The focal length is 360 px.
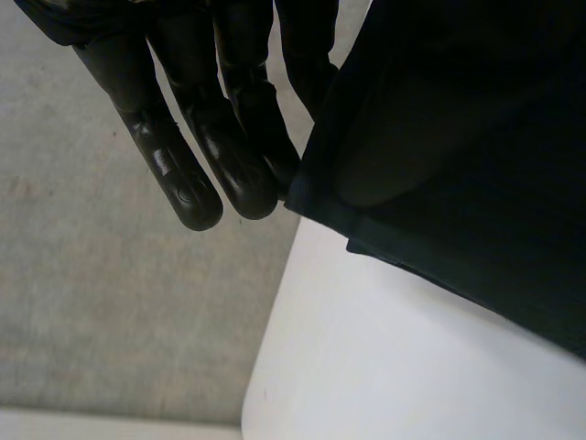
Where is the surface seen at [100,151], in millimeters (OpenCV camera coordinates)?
(-282, -104, 520)

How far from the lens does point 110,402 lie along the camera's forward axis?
1.896 ft

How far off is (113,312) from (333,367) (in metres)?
0.362

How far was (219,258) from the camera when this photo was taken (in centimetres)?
59.7

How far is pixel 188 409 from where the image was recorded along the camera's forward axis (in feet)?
2.033

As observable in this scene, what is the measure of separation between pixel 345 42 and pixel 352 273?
41.4cm

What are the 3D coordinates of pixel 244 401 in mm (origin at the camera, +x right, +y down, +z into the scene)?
(-90, 322, 647)

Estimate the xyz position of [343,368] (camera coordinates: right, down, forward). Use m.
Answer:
(0.054, 0.157, 0.388)

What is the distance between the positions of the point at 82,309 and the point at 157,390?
0.185 m

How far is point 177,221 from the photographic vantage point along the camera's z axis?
56.8 cm

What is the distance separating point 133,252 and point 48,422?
0.895ft

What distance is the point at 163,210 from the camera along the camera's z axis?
55.9 cm

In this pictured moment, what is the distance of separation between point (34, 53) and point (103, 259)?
297 millimetres

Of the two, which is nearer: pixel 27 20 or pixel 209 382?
pixel 27 20

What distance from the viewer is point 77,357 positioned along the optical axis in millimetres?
552

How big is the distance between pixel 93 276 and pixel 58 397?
20.0cm

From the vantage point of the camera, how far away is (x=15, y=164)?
0.490 m

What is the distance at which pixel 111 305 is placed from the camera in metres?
0.556

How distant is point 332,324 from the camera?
433 millimetres
